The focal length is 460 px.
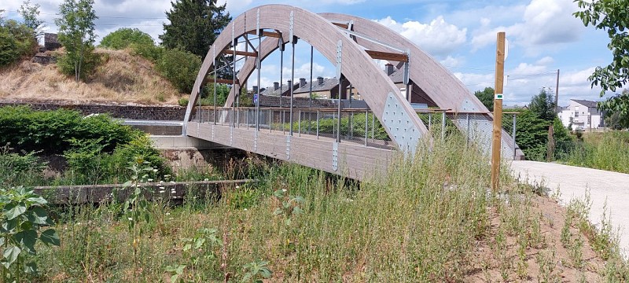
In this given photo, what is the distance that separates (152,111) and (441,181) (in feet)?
93.8

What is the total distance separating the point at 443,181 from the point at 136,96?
33.9 metres

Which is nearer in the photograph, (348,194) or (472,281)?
(472,281)

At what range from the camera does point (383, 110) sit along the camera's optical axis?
25.0 feet

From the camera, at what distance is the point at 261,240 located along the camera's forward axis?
4.25 m

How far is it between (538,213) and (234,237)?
9.55 feet

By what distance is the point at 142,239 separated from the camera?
4.18 m

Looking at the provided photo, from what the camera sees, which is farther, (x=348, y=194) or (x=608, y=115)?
(x=608, y=115)

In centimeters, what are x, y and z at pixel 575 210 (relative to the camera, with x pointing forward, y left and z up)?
(456, -259, -68)

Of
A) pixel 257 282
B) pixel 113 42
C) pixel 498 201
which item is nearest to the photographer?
pixel 257 282

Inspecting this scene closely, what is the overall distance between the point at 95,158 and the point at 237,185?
669cm

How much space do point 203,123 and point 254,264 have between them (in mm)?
14616

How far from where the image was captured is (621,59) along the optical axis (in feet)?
24.9

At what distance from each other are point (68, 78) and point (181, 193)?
95.6ft

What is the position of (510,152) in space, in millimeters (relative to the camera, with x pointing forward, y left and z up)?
(8484, -3620, -196)

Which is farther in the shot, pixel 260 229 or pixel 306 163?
pixel 306 163

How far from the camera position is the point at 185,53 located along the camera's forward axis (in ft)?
120

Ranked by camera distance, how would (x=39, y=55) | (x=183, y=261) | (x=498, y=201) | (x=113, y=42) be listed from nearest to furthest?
(x=183, y=261) < (x=498, y=201) < (x=39, y=55) < (x=113, y=42)

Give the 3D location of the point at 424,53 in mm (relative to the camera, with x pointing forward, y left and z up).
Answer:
(10133, -2417, 1932)

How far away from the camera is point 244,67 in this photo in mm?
19172

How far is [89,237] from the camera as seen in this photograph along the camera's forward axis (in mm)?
4125

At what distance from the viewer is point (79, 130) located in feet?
50.6

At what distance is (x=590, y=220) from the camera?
4.54 metres
